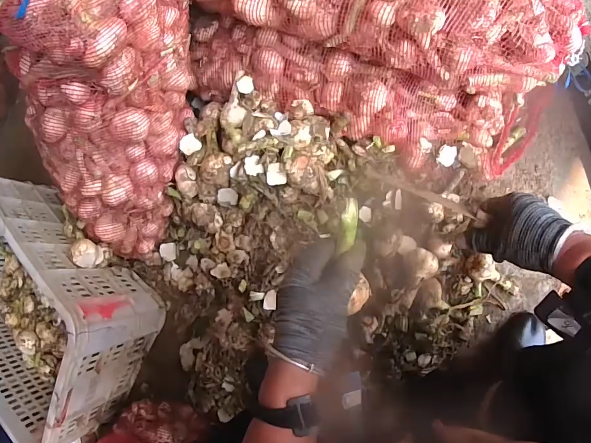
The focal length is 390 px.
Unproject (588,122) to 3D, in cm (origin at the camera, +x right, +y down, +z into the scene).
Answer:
(55.1, -22.8, 59.4)

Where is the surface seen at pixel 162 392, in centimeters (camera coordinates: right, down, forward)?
(-29.6, 33.5, 73.1)

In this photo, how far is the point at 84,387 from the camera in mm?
576

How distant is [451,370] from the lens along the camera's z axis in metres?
0.596

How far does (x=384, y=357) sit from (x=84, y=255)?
56.4 centimetres

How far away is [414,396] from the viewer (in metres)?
0.578

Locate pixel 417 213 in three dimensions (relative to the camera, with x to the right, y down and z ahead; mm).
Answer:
(204, -16, 639)

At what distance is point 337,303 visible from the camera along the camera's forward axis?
1.135 ft

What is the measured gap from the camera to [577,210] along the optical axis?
59.2 cm

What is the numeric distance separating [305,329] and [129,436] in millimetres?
554

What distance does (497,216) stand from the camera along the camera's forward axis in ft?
1.189

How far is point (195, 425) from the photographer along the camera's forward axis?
2.217 ft

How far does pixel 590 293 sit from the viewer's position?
26.3 centimetres

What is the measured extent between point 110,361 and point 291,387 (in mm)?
471

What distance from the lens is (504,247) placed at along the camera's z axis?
34.9cm
